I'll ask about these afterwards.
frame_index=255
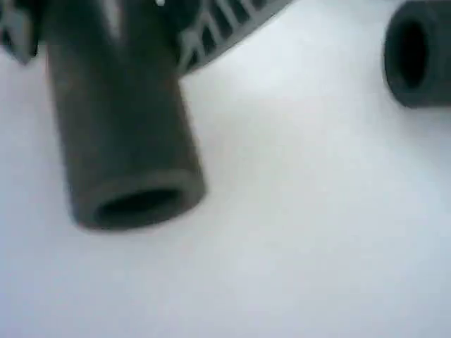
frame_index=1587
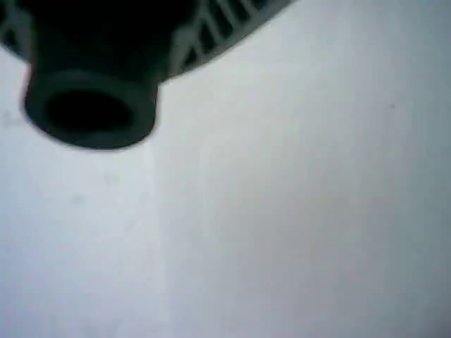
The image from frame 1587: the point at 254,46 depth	0.25 metres
